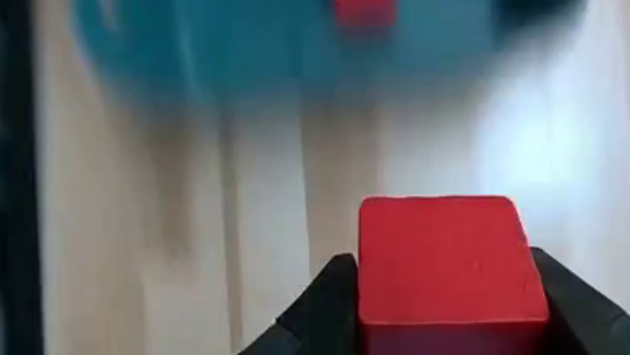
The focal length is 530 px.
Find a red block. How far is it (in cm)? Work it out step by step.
Position in the image: (452, 303)
Edge pixels: (363, 337), (538, 337)
Size in pixels = 538 - 363 = 175 px
True size ≈ 2.6 cm
Distance from the camera = focal length · true size / size in pixels = 530 · 2.6 / 175 = 7.9 cm
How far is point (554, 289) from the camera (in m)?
0.083
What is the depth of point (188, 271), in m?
0.271
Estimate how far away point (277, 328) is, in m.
0.072
